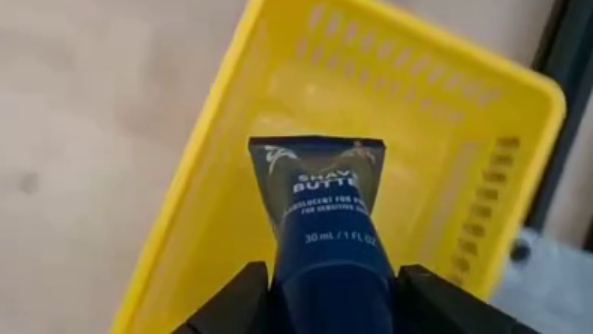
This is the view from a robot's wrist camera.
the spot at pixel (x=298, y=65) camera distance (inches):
8.1
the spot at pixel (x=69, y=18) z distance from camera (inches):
8.0
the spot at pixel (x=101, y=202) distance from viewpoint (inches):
7.9
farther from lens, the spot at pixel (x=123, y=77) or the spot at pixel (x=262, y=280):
spot at pixel (x=123, y=77)
